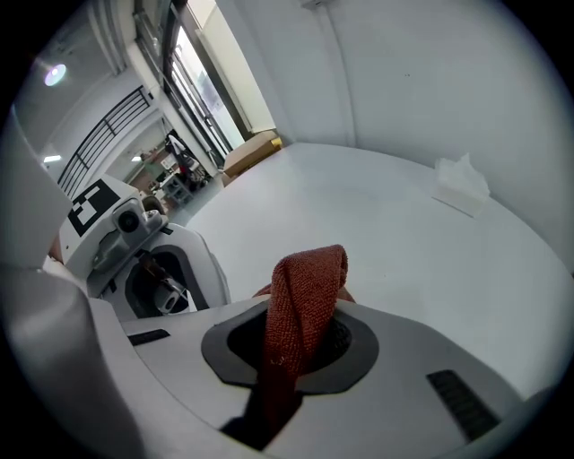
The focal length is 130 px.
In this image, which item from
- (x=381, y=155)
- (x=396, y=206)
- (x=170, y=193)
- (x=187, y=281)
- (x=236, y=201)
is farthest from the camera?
(x=170, y=193)

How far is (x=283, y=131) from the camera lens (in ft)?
1.86

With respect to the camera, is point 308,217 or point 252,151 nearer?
point 308,217

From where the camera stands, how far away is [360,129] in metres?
0.36

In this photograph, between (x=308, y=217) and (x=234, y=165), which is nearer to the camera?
(x=308, y=217)

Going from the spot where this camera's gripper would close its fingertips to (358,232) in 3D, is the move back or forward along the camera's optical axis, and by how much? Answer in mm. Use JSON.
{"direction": "forward", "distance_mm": 95}

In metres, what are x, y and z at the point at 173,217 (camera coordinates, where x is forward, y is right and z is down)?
(2.910, -3.136, -0.285)

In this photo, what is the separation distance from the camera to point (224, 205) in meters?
0.42

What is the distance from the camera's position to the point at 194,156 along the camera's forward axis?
281.4cm

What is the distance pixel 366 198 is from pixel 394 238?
0.10 metres

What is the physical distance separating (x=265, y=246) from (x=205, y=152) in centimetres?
409.5

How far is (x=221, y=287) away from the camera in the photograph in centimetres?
7.9

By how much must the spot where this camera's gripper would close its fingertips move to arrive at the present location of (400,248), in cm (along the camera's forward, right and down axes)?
(5.5, 16.1, -2.4)

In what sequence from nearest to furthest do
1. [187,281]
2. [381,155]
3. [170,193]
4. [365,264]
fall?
[187,281]
[365,264]
[381,155]
[170,193]

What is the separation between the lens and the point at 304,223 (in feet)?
0.83

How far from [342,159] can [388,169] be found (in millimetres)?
137

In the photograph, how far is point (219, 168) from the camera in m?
3.23

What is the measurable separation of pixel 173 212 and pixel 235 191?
4223 mm

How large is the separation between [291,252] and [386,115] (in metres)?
0.46

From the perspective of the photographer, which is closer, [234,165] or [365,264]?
[365,264]

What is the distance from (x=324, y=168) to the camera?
1.145 ft

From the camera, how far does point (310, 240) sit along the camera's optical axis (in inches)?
8.81

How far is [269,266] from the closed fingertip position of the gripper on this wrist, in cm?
11.6

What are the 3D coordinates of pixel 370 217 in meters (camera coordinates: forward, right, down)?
(0.210, 0.133, -0.018)

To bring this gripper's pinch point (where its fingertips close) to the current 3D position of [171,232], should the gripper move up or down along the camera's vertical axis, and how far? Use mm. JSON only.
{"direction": "up", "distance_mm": 49}

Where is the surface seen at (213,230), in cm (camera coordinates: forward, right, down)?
(34.8, -22.1, 0.8)

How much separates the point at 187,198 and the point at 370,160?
422.3cm
